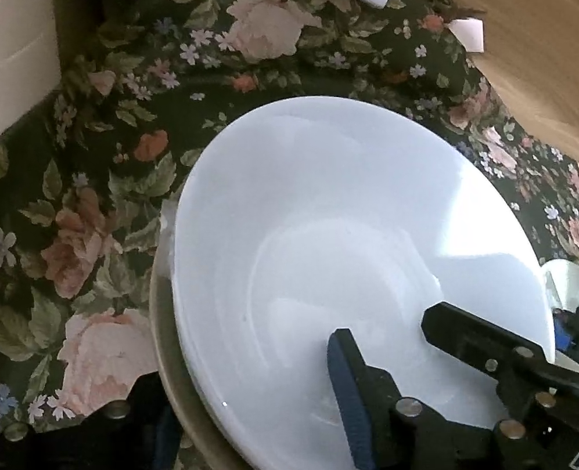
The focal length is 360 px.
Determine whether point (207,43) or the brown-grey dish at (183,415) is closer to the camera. The brown-grey dish at (183,415).
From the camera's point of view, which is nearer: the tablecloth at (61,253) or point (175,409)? Point (175,409).
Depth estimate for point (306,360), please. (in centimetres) 12.4 cm.
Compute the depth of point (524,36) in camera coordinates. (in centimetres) 30.5 cm.
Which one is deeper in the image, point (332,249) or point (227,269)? Point (332,249).
